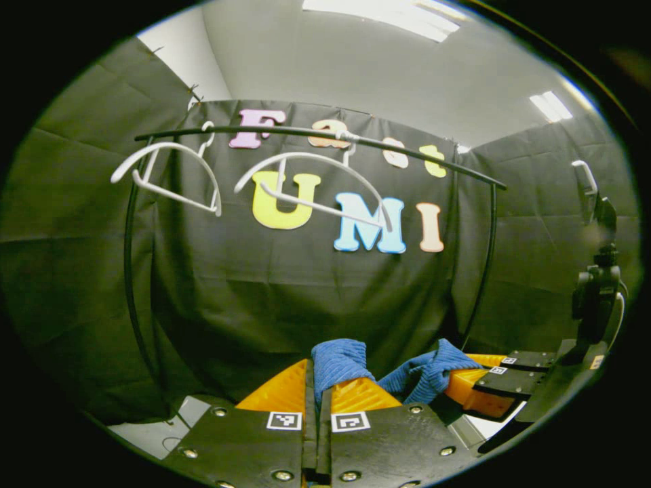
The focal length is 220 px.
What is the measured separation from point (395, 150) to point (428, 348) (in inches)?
48.10

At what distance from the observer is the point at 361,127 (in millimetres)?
1097

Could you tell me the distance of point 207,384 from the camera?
782 mm

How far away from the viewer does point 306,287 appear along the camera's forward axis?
0.889 m

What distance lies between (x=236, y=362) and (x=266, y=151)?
1193 mm

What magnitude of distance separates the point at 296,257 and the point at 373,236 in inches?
14.35

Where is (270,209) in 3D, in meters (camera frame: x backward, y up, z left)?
(-0.928, 0.173, 0.240)

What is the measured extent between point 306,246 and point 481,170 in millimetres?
1159

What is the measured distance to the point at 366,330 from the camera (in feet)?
3.050

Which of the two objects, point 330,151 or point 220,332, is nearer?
point 220,332

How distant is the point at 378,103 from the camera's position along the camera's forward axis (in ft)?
6.918

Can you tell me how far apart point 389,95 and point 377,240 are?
2263 millimetres

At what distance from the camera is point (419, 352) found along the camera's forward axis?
103.1cm

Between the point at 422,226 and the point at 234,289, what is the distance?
0.946 meters

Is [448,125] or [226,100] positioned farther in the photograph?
[448,125]

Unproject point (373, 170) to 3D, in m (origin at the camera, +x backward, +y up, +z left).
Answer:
(-1.037, 0.427, -0.252)

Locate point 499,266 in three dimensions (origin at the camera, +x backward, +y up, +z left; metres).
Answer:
(-0.874, -0.131, -0.930)

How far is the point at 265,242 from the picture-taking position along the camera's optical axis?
89.2 centimetres

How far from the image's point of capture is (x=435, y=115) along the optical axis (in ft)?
6.586

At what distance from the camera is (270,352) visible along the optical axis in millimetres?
828

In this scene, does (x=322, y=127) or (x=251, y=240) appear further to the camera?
(x=322, y=127)

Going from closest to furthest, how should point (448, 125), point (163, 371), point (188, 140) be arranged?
point (163, 371) → point (188, 140) → point (448, 125)

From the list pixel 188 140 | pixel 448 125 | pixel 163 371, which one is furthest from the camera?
pixel 448 125
